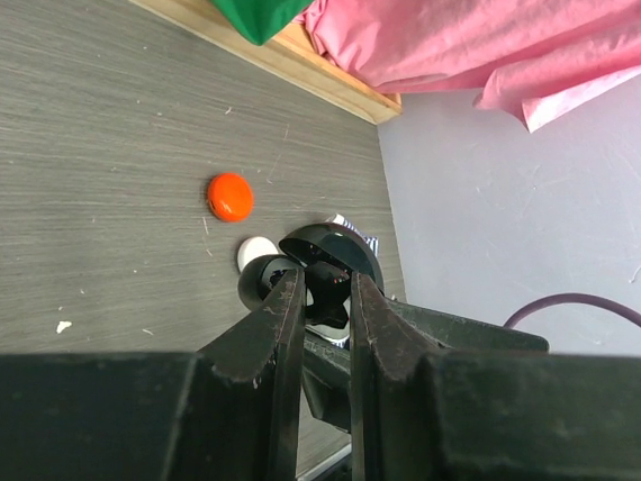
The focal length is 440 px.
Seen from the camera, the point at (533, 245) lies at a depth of 64.4 cm.
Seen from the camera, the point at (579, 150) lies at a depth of 60.2 cm.
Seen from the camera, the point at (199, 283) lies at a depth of 40.7 cm.
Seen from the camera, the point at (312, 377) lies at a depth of 20.2 cm.
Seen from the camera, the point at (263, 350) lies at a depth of 8.3 cm.
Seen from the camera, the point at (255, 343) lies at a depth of 8.7 cm.
